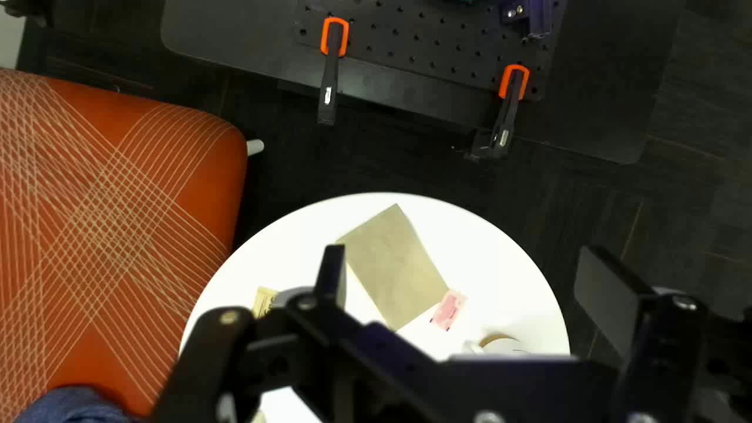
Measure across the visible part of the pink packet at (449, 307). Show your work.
Physical size ≈ 5.9 cm
Edges: (438, 325), (459, 293)
Size in pixels = √((459 − 438)² + (325 − 293)²) = 38 px
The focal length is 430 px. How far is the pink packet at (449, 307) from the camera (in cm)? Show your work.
Depth = focal length × physical size ÷ size in pixels = 430 × 5.9 ÷ 38 = 66.8 cm
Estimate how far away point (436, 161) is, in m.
1.38
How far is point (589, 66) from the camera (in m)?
0.53
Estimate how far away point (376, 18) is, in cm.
50.0
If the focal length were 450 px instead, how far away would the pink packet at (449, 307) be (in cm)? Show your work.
Depth = focal length × physical size ÷ size in pixels = 450 × 5.9 ÷ 38 = 69.9 cm
